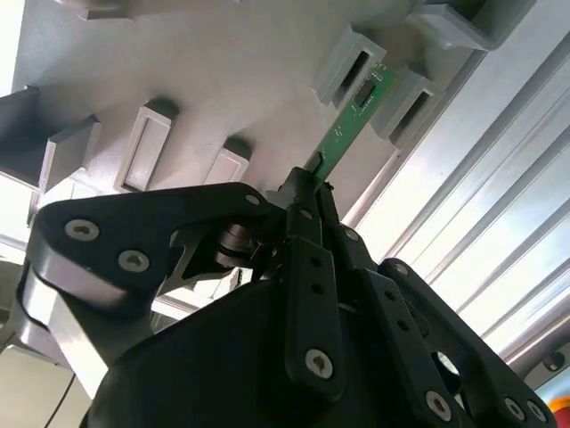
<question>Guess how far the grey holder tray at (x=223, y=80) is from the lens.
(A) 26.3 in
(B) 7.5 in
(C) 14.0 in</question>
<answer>(B) 7.5 in</answer>
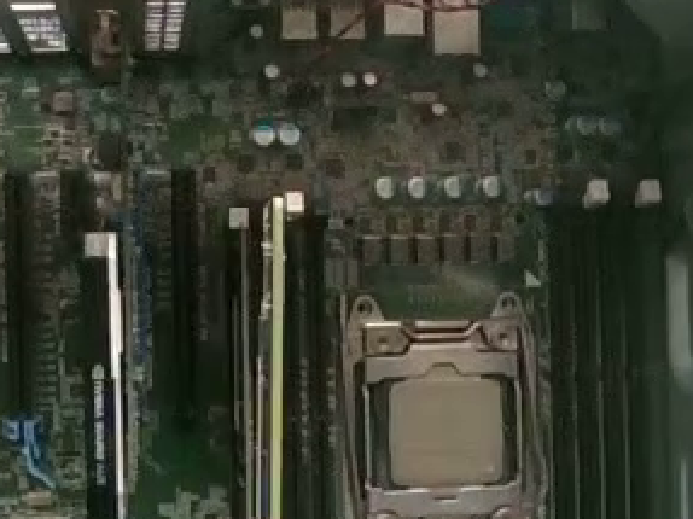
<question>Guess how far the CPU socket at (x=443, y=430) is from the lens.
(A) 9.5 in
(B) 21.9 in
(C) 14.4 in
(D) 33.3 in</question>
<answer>(C) 14.4 in</answer>
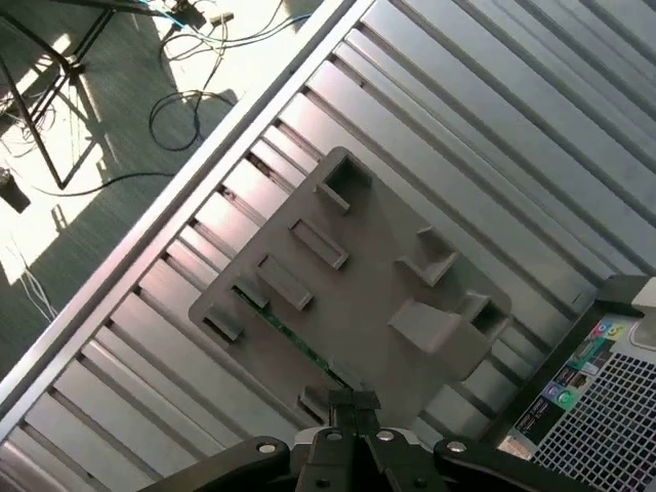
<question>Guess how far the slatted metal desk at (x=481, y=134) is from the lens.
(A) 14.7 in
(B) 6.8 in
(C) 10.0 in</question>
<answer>(A) 14.7 in</answer>
